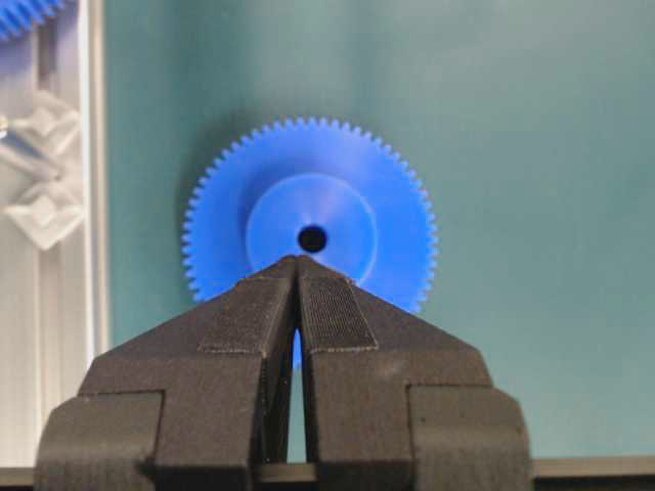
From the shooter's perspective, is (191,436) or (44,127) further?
(44,127)

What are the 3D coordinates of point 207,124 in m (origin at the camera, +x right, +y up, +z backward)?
(-0.049, 0.052, -0.293)

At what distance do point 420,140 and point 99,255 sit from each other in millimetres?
149

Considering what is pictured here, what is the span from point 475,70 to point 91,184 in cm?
17.9

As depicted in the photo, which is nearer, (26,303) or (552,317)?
(26,303)

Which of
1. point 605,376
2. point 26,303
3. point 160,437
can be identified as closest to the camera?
point 160,437

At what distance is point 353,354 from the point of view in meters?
0.097

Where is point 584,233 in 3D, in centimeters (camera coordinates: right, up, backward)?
(12.3, 0.3, -29.7)

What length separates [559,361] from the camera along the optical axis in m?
0.289

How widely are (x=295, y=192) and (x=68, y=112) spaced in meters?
0.098

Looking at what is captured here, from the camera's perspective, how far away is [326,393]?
92 millimetres

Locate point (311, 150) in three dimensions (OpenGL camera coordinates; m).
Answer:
(-0.002, 0.039, -0.279)

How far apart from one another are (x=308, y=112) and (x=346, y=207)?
55 millimetres

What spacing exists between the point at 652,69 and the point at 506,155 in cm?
8.5

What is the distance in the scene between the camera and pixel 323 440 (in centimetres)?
8.5

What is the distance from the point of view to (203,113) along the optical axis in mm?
293

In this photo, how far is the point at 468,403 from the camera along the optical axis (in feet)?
0.289

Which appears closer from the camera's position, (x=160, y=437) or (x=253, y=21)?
(x=160, y=437)

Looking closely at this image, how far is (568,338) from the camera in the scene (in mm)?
290

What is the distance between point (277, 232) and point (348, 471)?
0.614 ft

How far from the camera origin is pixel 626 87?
306 mm

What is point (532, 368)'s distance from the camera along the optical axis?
0.945 ft

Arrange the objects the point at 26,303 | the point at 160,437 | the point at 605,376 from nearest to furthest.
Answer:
the point at 160,437 < the point at 26,303 < the point at 605,376
